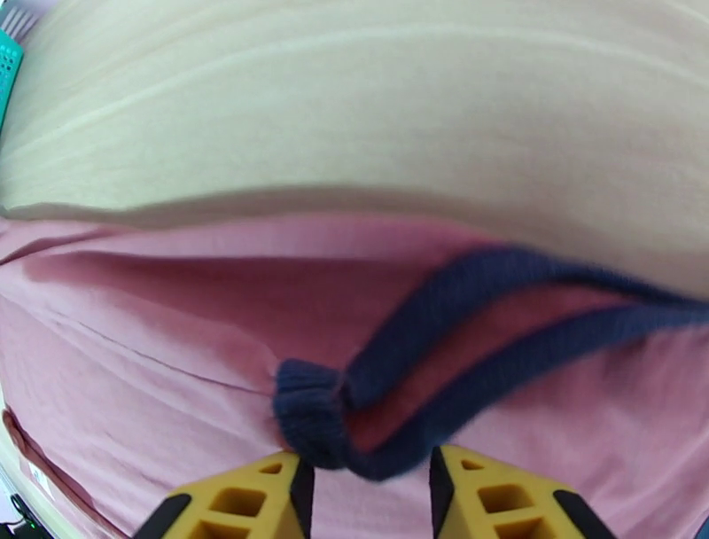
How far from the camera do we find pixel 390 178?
122mm

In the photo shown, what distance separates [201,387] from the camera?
0.484 ft

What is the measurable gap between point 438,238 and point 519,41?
8.3 centimetres

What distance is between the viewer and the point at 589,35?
99mm

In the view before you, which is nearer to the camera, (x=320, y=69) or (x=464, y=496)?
(x=464, y=496)

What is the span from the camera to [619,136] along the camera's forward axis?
101mm

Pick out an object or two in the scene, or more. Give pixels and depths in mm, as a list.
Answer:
- navy strap (484, 280): 114 mm

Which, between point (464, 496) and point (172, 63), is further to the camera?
point (172, 63)

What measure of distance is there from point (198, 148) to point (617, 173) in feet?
0.54

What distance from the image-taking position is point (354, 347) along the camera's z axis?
0.13 metres

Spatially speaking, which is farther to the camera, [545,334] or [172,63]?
[172,63]

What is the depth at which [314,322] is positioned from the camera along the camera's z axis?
0.434 ft

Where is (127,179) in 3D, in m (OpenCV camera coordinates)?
(-0.120, -0.050, 0.153)

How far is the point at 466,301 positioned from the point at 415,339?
21 mm

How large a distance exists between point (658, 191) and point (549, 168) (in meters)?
0.05

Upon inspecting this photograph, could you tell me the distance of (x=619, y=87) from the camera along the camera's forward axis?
98 mm

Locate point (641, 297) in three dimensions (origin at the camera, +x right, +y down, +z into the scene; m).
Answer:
(0.098, 0.006, 0.104)

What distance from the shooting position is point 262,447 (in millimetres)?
142
